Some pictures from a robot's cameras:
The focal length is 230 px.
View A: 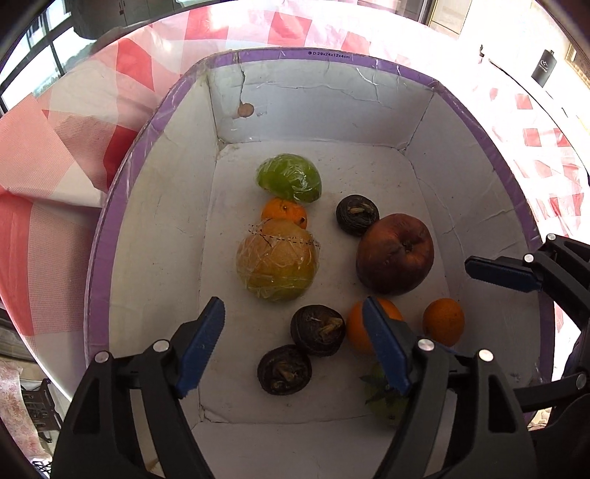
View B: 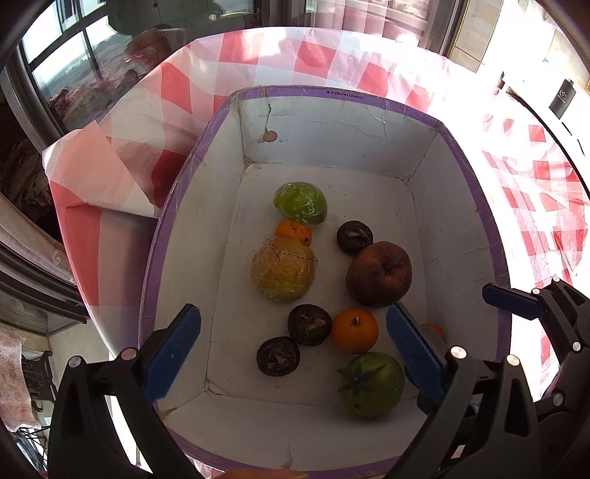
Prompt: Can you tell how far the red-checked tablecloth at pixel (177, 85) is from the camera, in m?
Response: 0.171 m

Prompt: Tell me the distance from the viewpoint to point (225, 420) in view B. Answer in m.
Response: 0.139 m

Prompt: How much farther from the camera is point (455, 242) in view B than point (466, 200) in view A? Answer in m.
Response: 0.028 m

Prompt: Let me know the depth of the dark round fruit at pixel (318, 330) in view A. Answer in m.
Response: 0.150 m

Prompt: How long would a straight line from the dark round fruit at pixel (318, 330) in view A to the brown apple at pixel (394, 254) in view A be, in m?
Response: 0.075 m

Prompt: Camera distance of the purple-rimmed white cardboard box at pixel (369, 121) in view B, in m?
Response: 0.232 m

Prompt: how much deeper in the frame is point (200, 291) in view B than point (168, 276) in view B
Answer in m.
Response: 0.051 m

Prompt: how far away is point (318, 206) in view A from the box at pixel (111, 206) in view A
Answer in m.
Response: 0.178 m

